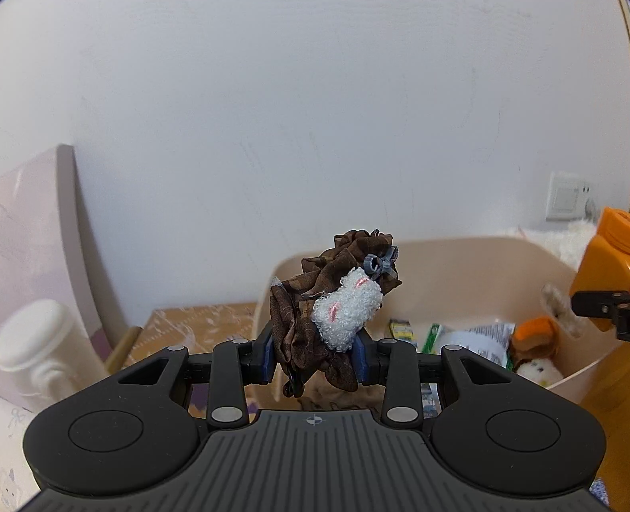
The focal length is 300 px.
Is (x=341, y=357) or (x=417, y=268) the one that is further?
(x=417, y=268)

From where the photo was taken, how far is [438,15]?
286 mm

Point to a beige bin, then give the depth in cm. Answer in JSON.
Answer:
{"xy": [455, 259], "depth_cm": 30.7}

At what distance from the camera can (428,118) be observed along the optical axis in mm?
354

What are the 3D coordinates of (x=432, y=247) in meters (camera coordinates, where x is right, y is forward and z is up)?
(0.126, 0.302, 0.009)

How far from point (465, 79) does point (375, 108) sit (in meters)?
0.149

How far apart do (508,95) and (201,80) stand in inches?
17.36

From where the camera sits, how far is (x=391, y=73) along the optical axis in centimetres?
32.7

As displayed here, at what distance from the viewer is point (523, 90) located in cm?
33.1

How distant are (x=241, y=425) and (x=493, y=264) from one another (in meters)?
0.338

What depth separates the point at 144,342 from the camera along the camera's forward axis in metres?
0.357

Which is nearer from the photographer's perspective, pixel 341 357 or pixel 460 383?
pixel 460 383

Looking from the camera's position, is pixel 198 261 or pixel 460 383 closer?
pixel 460 383

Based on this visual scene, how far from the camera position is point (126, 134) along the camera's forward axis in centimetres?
33.3

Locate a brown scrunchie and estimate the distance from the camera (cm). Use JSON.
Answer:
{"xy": [316, 311], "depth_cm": 12.0}

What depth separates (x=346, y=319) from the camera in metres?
0.119

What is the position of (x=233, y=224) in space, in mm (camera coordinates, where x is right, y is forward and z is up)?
(-113, 403, 44)

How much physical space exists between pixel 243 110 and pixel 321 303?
1.024 ft

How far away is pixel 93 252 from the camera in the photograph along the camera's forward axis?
40.2cm
